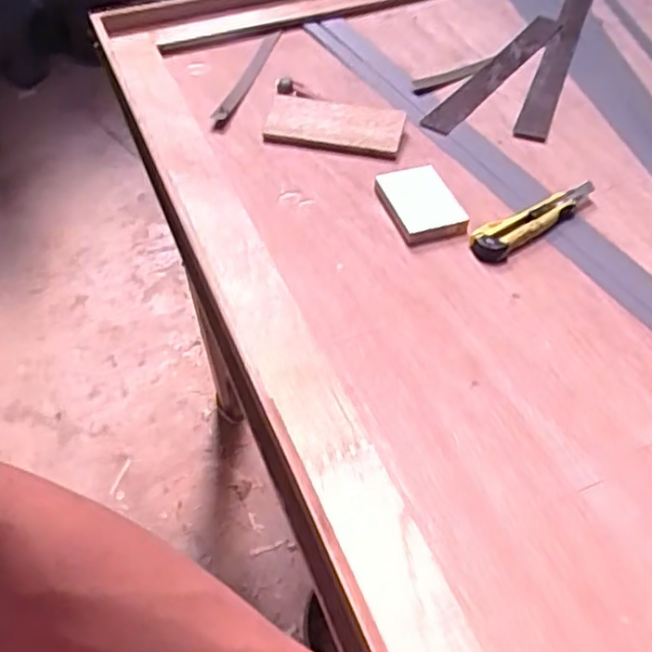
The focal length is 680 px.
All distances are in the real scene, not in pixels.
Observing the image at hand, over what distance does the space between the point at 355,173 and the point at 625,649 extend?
60.6 cm

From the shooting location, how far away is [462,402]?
2.111 ft

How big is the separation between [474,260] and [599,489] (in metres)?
0.297

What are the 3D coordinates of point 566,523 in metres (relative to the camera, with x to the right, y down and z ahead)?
(0.200, 0.164, 0.563)

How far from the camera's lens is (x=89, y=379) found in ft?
5.796

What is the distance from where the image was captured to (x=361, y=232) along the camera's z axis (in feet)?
2.650

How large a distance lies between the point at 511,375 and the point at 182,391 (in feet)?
3.783

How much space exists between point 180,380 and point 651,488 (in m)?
1.288

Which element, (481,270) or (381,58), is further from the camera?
(381,58)

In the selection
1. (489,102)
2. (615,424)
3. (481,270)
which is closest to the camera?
(615,424)

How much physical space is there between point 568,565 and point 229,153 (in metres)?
0.661

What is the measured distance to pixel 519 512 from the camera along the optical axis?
57.0 centimetres

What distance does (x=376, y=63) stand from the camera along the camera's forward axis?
1157 millimetres

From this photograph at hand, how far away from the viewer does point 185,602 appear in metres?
0.331

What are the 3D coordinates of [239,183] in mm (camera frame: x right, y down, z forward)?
(-111, -183, 866)

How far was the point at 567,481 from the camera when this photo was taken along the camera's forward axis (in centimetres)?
58.6

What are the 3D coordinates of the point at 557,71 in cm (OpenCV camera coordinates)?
(37.0, -40.6, 107.9)

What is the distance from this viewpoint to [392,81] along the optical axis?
3.686 ft

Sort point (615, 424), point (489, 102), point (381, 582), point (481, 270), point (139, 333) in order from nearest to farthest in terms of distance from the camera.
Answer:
point (381, 582) < point (615, 424) < point (481, 270) < point (489, 102) < point (139, 333)

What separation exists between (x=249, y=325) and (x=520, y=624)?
373 mm

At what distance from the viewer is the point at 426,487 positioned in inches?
23.05

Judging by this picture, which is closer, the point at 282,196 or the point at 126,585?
the point at 126,585

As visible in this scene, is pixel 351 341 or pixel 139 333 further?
pixel 139 333
